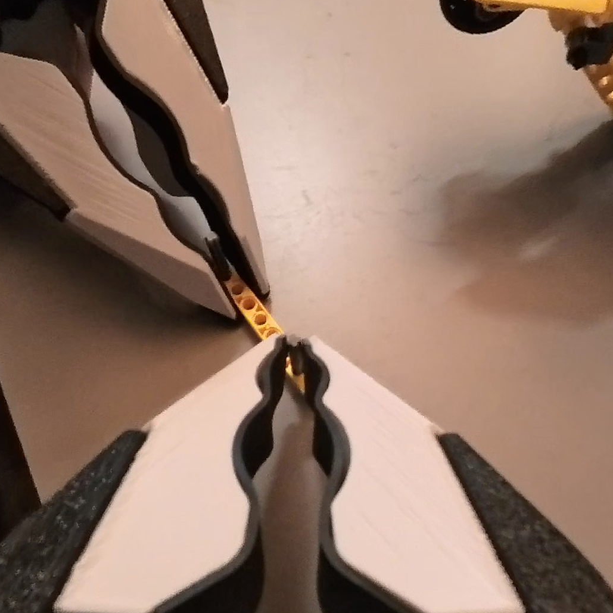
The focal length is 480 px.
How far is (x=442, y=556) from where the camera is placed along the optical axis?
6.6 centimetres

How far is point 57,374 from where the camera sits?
0.18 m

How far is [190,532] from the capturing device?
69mm

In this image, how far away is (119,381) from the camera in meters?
0.18

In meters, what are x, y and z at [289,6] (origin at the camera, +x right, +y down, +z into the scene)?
(-0.009, -0.147, 0.274)

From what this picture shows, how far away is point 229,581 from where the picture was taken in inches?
2.44

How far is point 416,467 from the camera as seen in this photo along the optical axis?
0.08m

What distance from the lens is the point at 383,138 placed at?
226 mm

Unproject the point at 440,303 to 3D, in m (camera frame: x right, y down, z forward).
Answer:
(0.050, 0.001, 0.184)

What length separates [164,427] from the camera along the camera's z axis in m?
0.09

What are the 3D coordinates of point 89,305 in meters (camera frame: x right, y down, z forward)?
(-0.088, 0.002, 0.195)

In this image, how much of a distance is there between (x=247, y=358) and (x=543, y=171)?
0.16 m

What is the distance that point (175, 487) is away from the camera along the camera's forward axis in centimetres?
7.8
